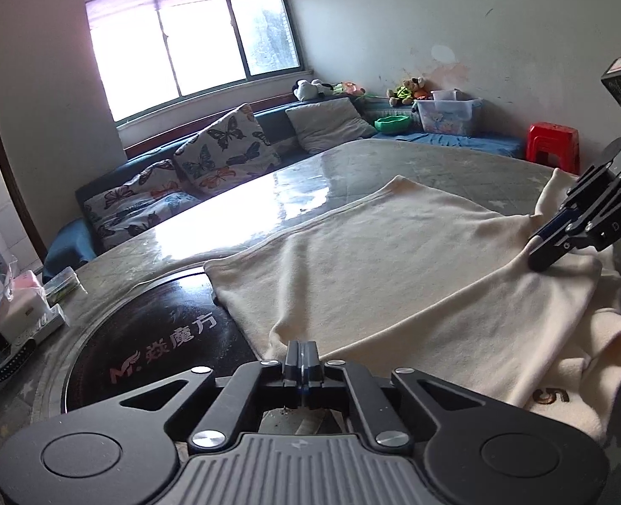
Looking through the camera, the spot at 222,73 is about 255.5 cm away.
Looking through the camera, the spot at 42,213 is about 143.1 cm away.
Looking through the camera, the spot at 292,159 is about 206.3 cm away.
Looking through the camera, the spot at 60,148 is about 140.9 cm away.
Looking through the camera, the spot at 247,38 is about 255.8 cm away.
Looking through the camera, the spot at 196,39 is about 228.1 cm away.
